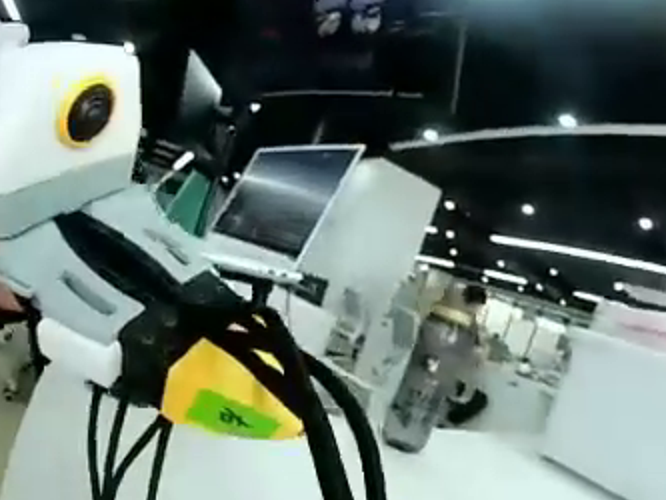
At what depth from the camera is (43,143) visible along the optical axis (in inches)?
4.58

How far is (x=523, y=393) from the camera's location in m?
2.47

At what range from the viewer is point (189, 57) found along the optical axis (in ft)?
4.59

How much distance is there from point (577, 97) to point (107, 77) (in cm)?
351.7

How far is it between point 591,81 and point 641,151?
930mm

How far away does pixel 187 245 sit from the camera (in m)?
0.18

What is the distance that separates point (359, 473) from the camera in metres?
0.43

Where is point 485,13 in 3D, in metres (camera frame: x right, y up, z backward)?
(1.015, 1.734, -2.537)

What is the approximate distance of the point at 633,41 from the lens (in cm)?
196.8

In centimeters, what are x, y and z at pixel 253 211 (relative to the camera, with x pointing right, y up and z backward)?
(-16.2, 8.1, -84.7)

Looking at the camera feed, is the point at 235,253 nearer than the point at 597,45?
Yes

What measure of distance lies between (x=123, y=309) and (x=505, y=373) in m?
2.90

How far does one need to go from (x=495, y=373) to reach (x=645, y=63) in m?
2.45

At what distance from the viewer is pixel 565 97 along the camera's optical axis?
9.408ft

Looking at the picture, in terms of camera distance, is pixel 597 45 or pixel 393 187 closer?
pixel 597 45

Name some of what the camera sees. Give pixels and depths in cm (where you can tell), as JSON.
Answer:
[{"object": "bottle", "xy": [429, 377], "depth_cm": 56.0}, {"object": "monitor", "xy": [289, 203], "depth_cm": 77.7}, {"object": "cable", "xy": [327, 445]}]

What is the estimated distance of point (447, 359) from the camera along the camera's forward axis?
0.56 m

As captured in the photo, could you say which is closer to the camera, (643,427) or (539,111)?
(643,427)
